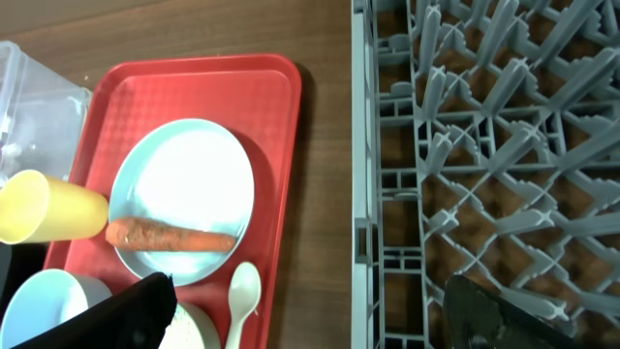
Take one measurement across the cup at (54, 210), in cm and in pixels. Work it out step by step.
True span ≈ 6.6 cm
Edge pixels: (54, 178), (54, 239)
Span in pixels = 239 - 178 = 61 px
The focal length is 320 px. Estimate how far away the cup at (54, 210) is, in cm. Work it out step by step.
Depth = focal length × true span / span in pixels = 320 × 6.6 / 61 = 34.6 cm
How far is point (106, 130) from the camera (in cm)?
42.3
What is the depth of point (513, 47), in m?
0.295
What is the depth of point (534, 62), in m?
0.285
